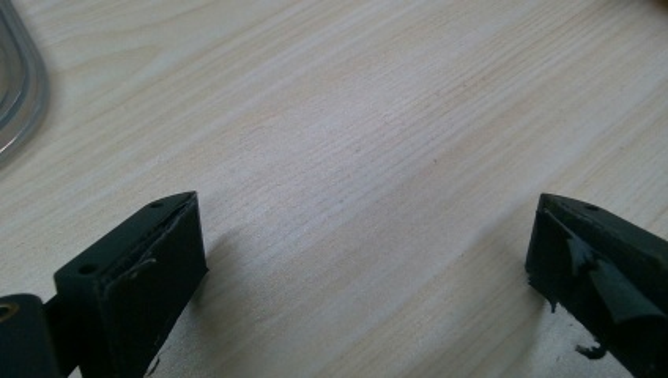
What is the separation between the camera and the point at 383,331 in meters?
0.089

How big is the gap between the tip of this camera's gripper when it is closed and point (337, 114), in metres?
0.035

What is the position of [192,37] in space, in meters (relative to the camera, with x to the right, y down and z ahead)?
(-0.057, -0.062, 0.139)

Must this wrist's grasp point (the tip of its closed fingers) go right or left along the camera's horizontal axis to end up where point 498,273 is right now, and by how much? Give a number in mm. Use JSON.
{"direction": "right", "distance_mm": 36}

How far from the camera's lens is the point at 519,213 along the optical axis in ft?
0.338

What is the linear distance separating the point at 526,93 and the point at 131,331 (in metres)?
0.138

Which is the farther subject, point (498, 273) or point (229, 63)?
point (229, 63)

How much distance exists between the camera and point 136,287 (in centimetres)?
6.1

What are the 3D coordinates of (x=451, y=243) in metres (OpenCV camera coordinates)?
(0.035, 0.016, 0.099)

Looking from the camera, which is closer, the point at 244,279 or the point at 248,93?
the point at 244,279

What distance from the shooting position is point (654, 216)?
0.102 meters

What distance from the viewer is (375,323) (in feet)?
0.294

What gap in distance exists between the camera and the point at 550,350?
0.284 feet

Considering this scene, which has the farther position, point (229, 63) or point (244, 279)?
point (229, 63)

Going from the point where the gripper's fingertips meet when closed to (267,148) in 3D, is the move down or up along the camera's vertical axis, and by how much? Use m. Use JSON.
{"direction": "up", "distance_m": 0.020}

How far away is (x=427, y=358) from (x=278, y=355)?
1.50 inches

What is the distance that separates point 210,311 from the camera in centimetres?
9.2

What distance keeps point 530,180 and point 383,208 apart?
4.8 centimetres

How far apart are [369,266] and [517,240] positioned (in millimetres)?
44

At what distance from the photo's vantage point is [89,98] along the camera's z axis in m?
0.126

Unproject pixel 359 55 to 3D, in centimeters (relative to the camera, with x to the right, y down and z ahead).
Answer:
(1.1, -5.2, 13.3)

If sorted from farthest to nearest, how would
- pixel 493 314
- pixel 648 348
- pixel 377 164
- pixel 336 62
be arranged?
pixel 336 62
pixel 377 164
pixel 493 314
pixel 648 348

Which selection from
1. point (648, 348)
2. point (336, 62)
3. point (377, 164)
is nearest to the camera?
point (648, 348)

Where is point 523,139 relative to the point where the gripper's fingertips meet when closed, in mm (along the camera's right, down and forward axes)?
(54, -23, 2)

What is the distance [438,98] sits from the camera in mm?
123

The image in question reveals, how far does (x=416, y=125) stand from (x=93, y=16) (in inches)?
5.71

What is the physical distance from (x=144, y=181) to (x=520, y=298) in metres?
0.118
